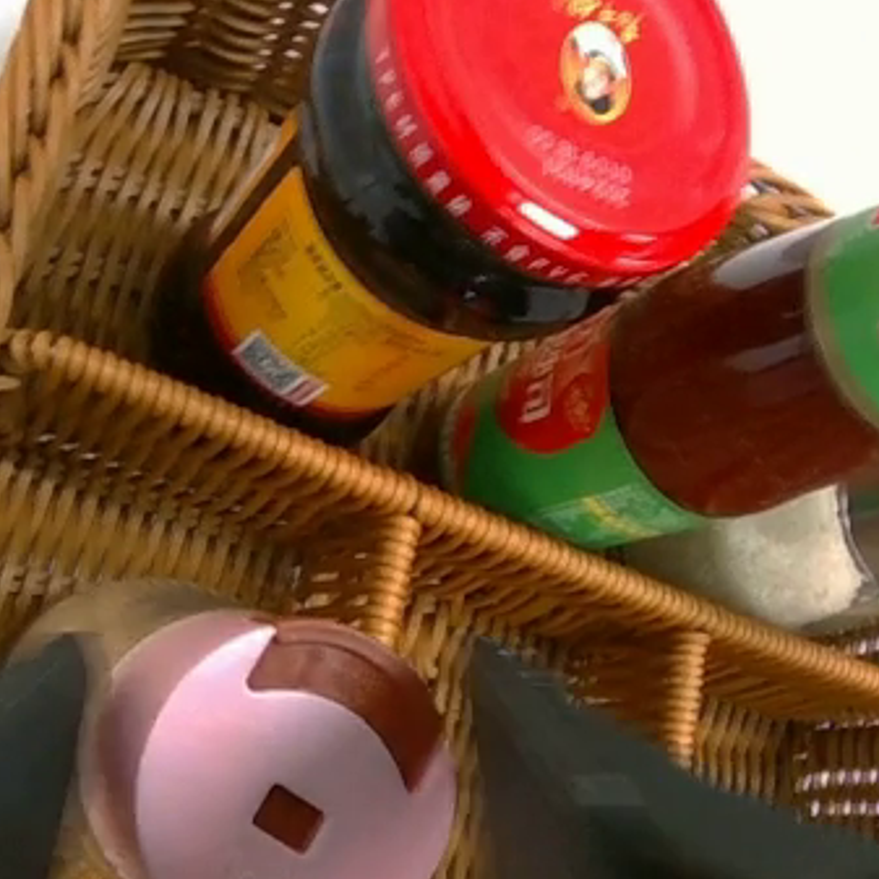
(1) Tell me the sideways distance I'd have to cover to line up with the brown wicker divided tray at pixel <29, 465>. (in cm) Answer in JSON. Positive means left.
Solution: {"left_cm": 5.9}
(2) Is the brown wicker divided tray at pixel <29, 465> still farther away than 6 centimetres along the line the tool tip is pointing? Answer in JSON.
Solution: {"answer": true}
